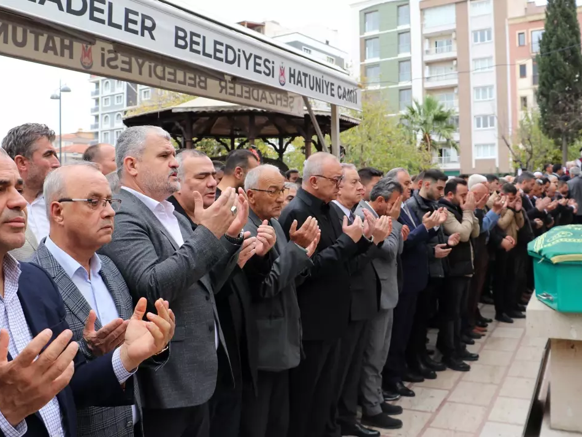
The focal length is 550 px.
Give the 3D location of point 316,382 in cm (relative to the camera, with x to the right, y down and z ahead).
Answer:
(18, 114, 382)

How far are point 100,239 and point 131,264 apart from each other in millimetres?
259

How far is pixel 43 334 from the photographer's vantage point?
49.4 inches

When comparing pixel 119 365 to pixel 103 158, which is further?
pixel 103 158

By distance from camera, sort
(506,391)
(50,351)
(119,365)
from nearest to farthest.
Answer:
(50,351)
(119,365)
(506,391)

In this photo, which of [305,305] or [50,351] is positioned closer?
[50,351]

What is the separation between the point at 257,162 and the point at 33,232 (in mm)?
2069

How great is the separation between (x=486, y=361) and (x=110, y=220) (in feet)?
17.6

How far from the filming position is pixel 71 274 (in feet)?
6.84

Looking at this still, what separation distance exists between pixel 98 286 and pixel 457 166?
53.7 m

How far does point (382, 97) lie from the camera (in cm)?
5287

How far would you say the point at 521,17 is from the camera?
160 feet

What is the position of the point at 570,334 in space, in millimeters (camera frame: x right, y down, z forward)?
(2021, 843, 4077)

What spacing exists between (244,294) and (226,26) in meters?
2.16

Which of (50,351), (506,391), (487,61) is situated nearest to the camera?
(50,351)

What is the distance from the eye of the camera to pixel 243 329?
294 cm

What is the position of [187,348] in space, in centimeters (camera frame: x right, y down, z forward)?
(-45, 57, 239)

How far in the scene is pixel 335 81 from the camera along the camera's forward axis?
5774 mm

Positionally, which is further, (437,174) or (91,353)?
(437,174)

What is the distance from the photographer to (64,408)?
1.65 meters

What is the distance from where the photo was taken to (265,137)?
40.2 feet

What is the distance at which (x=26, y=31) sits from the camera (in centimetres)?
320

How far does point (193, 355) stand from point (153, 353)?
0.69m
